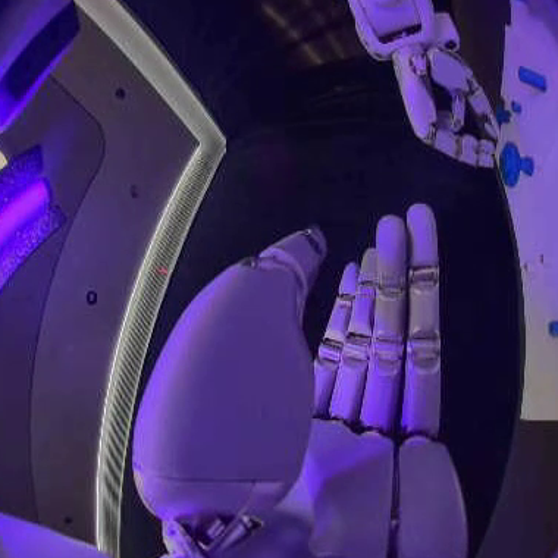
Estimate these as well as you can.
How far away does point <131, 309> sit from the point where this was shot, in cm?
Approx. 108.1cm
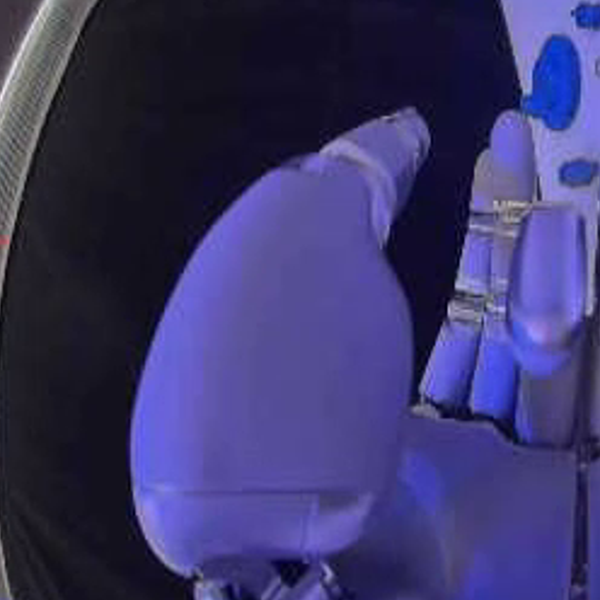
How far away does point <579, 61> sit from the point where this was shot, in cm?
Approx. 13.4cm
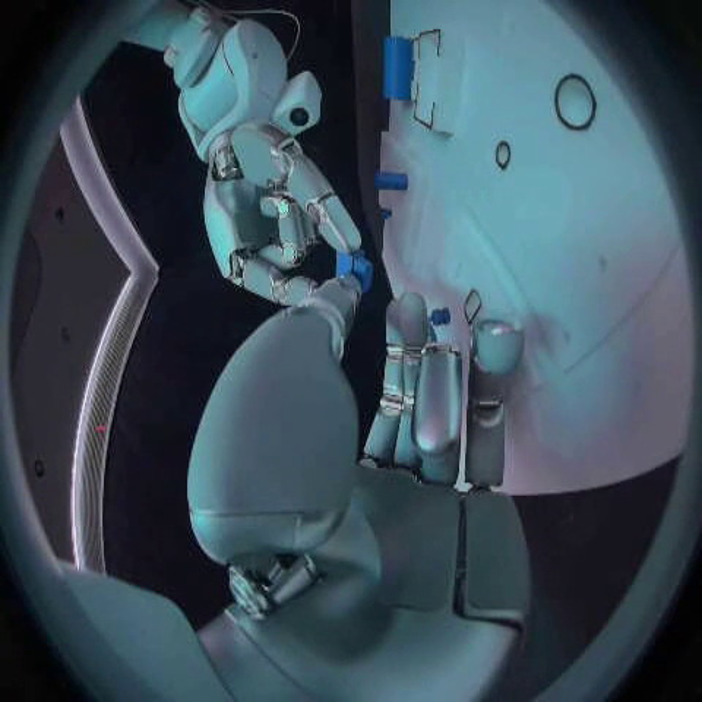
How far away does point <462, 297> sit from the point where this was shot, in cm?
Approx. 14.2cm
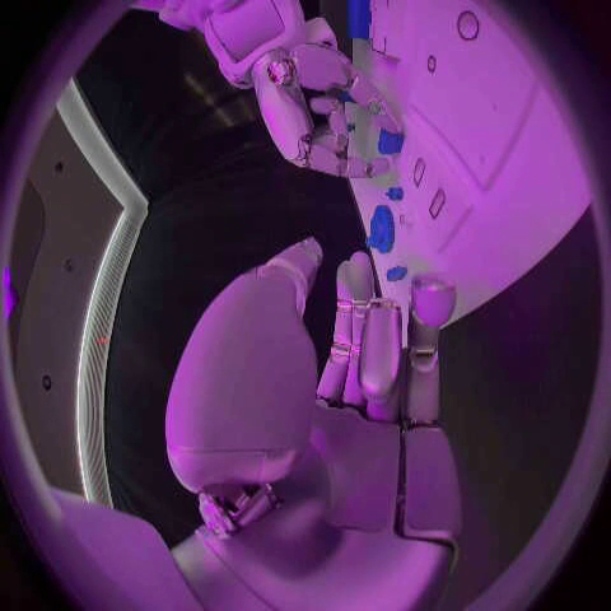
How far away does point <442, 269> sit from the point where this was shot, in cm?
Approx. 13.2cm
